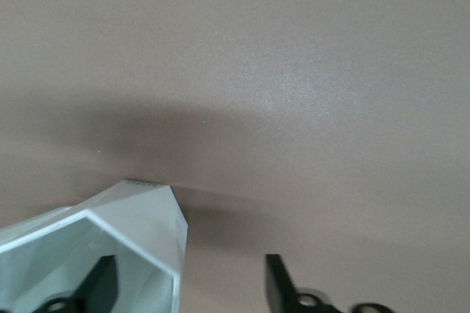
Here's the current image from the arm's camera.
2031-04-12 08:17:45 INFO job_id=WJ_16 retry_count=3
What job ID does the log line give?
WJ_16
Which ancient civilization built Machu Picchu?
The Inca
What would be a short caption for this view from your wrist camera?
White angular container beside black gripper fingers
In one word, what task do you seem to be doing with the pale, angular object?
Grasping
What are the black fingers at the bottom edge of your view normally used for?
They are normally used for gripping and holding objects.
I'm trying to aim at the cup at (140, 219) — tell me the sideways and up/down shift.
Left by 2.2 cm / up by 3.1 cm
